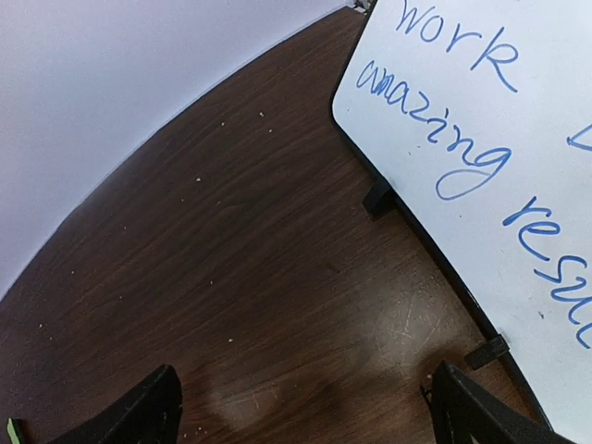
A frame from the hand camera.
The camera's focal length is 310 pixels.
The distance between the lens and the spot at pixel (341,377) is 0.225 meters.
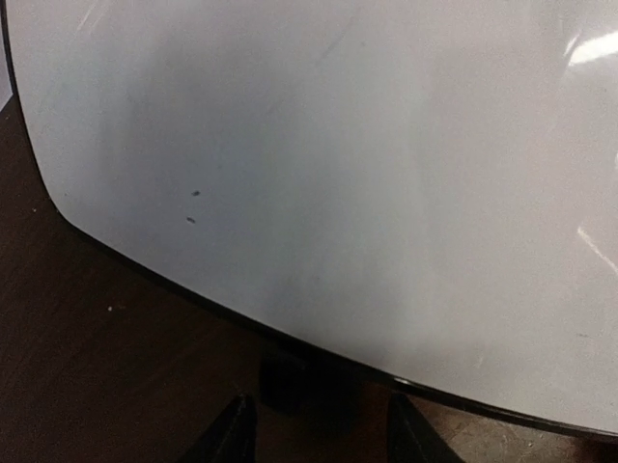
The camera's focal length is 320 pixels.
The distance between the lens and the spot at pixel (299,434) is 0.112 meters.
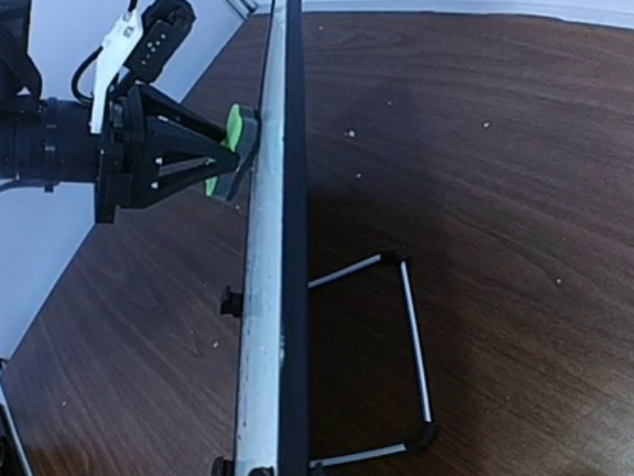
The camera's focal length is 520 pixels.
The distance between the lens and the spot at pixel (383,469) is 0.321 meters.
